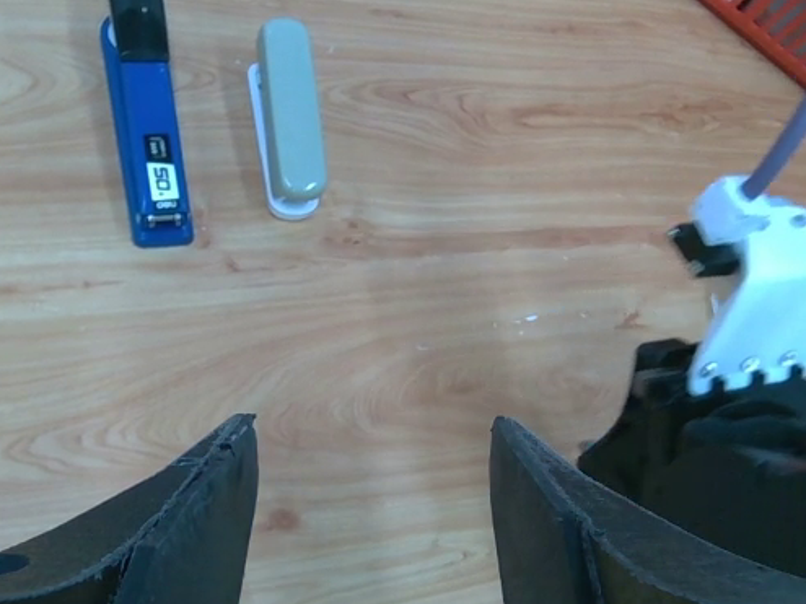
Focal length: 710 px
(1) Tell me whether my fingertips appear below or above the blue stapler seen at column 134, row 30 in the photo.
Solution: below
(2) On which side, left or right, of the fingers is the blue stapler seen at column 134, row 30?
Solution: left
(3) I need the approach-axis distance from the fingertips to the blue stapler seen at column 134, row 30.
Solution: about 269 millimeters
